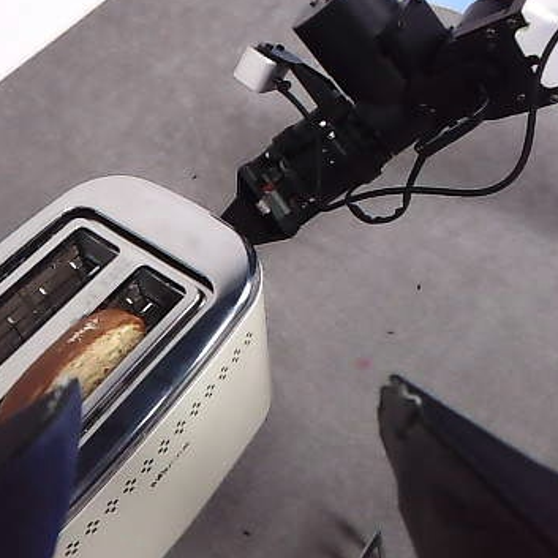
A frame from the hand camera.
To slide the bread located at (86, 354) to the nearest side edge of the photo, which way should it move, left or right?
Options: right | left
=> left
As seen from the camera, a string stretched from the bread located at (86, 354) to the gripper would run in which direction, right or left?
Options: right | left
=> right
